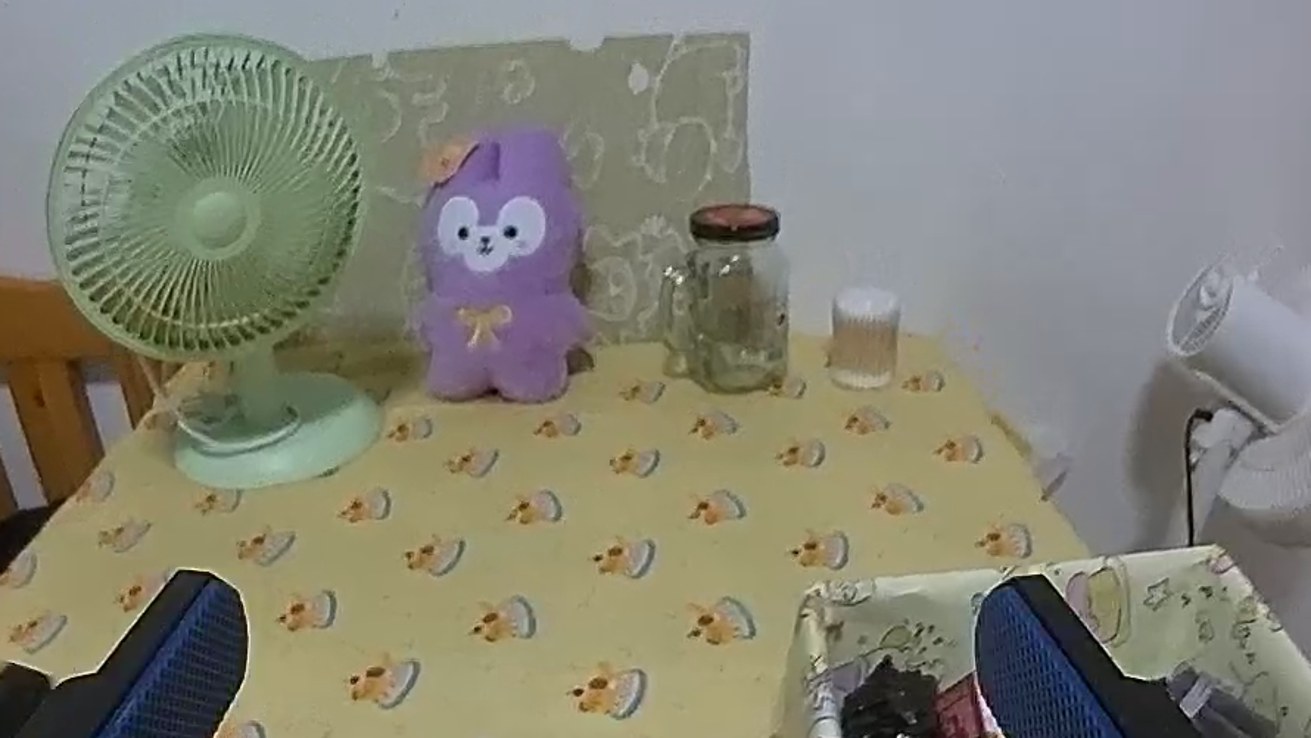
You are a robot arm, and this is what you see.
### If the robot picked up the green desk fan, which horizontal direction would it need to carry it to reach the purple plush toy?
right

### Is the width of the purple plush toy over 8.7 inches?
no

